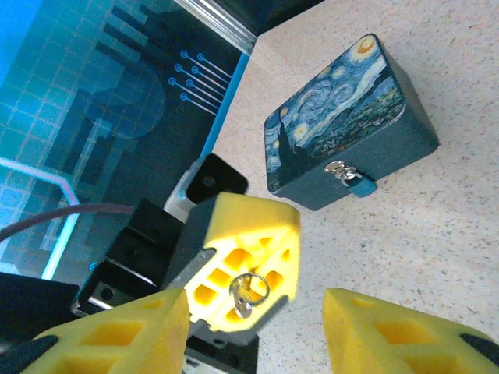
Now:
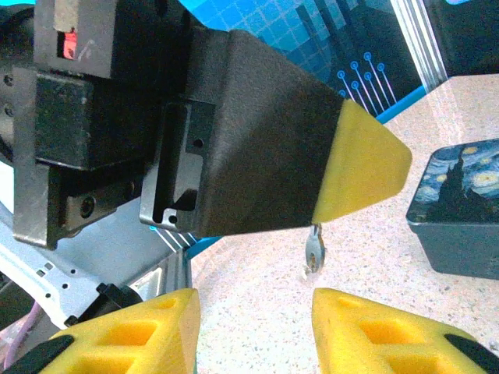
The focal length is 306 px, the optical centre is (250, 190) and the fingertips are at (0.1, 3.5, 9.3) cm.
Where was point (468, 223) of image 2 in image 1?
[304, 174]
